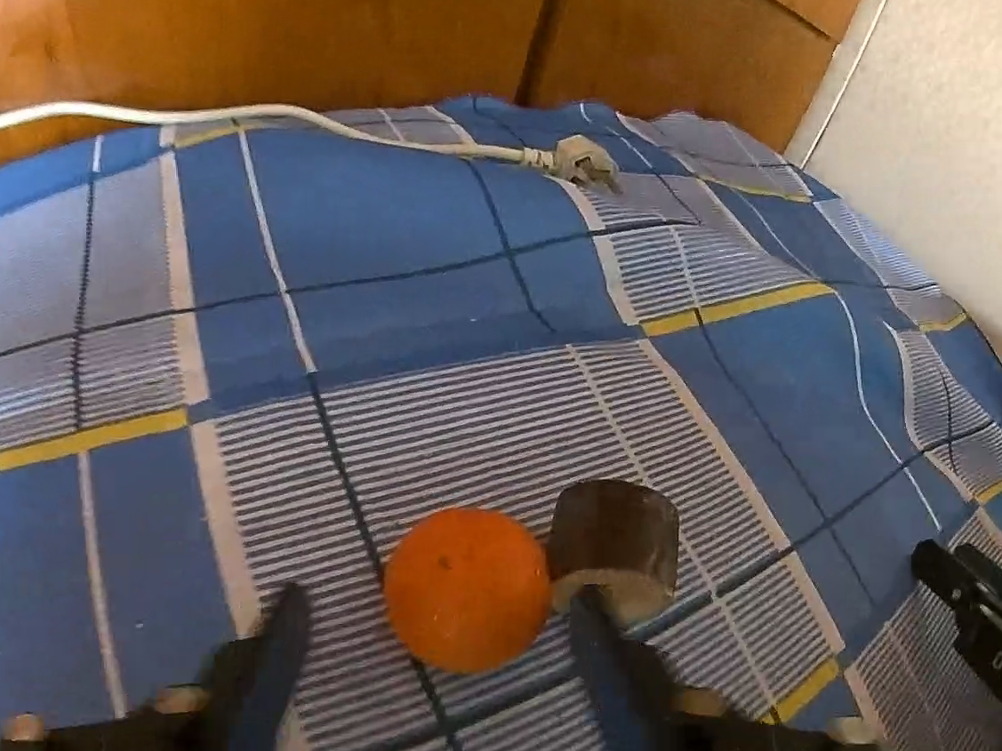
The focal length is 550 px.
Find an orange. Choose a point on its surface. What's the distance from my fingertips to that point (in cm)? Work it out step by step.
Where the fingertips would meet: pixel (437, 591), depth ≈ 13.1 cm
Orange: pixel (464, 581), depth ≈ 11.1 cm
Forward = object depth − fingertip depth = 11.1 − 13.1 = -2.0 cm
Right of the fingertips ≈ 0.6 cm
Down from the fingertips ≈ -0.7 cm
Distance = √(forward² + right² + down²) = √((-2.0)² + 0.6² + (-0.7)²) = 2.2 cm
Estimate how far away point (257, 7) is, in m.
0.223
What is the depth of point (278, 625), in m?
0.091
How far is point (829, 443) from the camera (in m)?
0.206
